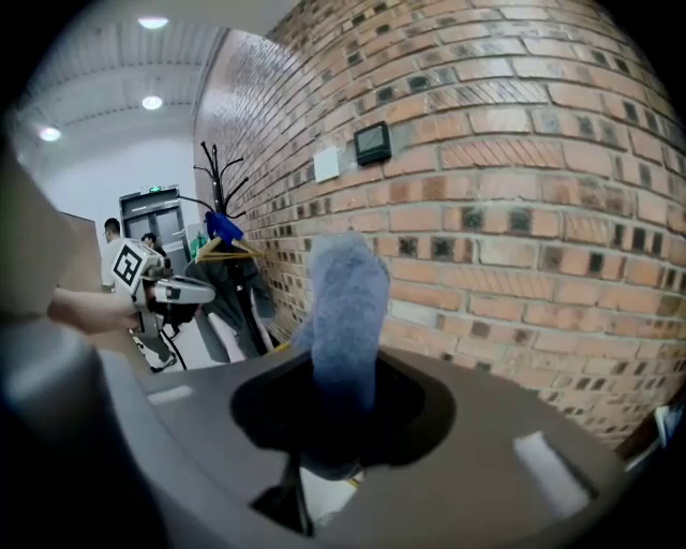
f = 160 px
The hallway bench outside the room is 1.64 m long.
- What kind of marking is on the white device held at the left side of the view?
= It carries a square black-and-white marker that looks like a printed code.
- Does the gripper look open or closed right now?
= Closed around the fuzzy blue-grey object
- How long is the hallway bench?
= 1.64 m
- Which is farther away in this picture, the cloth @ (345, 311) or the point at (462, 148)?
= point at (462, 148)
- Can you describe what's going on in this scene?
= A wide fisheye view shows a fuzzy blue-grey object in front of the camera, above a grey surface with a dark opening, beside a brick wall. On the left, a white device with a printed marker is visible, with a coat rack and a couple of people near a door in the background. Round ceiling lights shine overhead.
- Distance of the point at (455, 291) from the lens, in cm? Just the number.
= 31.1
